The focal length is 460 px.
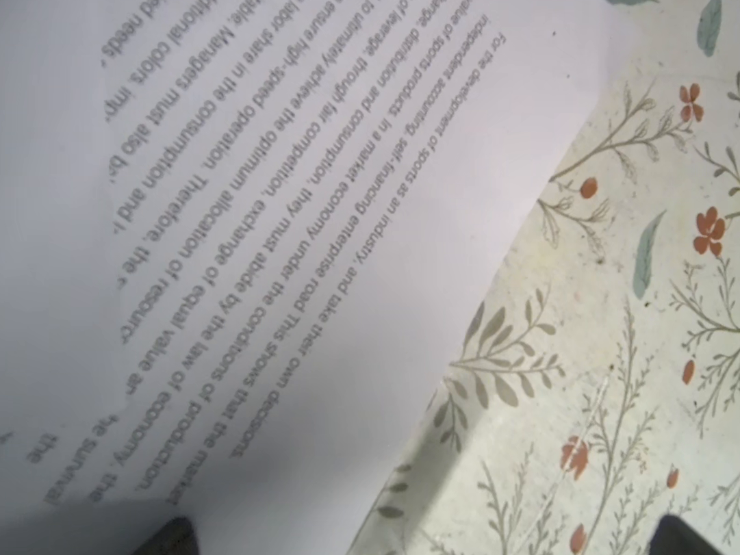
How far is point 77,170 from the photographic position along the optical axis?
3.77 inches

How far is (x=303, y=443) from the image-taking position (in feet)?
0.362

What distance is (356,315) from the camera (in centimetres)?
11.5

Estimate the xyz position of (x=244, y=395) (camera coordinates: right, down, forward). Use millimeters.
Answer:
(-27, 24, 106)

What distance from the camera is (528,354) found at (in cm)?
13.3

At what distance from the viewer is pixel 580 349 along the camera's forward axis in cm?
14.0

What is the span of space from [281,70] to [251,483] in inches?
3.45

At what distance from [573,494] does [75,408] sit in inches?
5.29

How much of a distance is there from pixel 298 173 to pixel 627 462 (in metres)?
0.137

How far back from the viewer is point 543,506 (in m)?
0.135

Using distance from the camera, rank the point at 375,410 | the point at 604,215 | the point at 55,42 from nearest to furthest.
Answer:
the point at 55,42
the point at 375,410
the point at 604,215

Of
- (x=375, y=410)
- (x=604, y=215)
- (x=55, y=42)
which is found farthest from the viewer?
(x=604, y=215)

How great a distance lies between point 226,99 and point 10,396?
0.221ft

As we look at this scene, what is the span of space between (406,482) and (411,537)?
0.014 m

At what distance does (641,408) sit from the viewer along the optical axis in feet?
0.492

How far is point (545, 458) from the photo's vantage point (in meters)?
0.135

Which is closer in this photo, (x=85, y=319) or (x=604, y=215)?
(x=85, y=319)

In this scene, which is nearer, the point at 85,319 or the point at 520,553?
the point at 85,319

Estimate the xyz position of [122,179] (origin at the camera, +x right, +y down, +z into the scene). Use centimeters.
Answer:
(-4.9, -1.8, 9.8)

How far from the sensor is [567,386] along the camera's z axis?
13.8 centimetres

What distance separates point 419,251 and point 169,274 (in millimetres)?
58

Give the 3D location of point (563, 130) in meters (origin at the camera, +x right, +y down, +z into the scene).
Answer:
(0.061, -0.043, 0.138)
